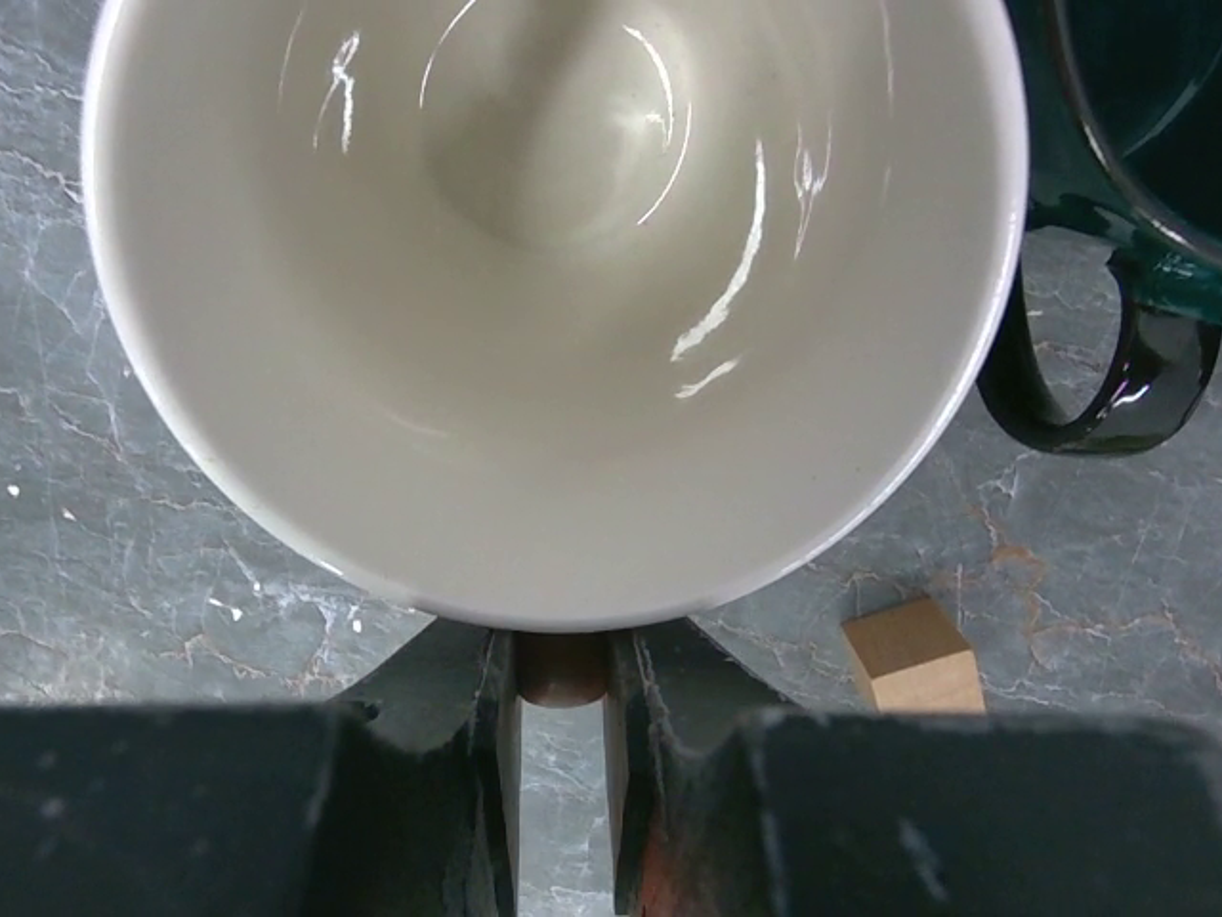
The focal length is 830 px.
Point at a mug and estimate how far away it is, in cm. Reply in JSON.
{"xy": [554, 262], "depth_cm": 13.8}
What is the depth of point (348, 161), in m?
0.110
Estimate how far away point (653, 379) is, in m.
0.116
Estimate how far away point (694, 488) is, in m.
0.102
